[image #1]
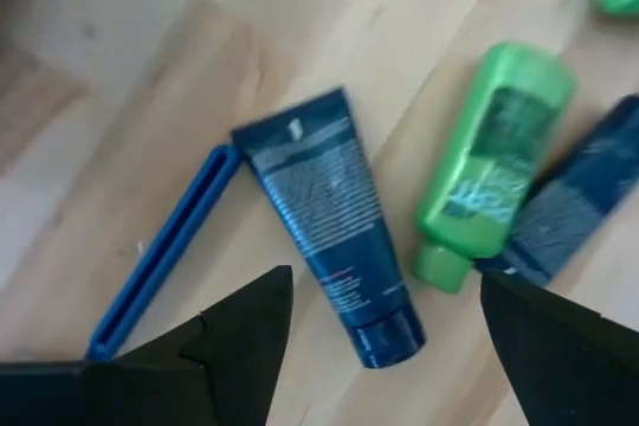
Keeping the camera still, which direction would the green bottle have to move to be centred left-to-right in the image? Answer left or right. left
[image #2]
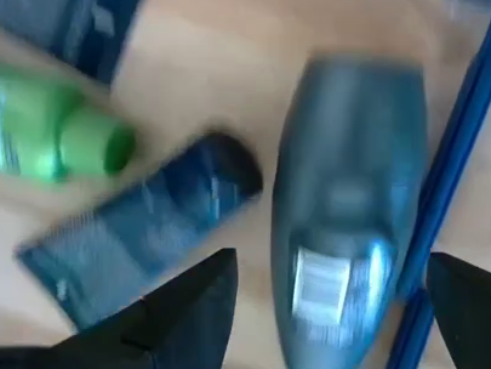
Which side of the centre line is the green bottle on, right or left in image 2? left
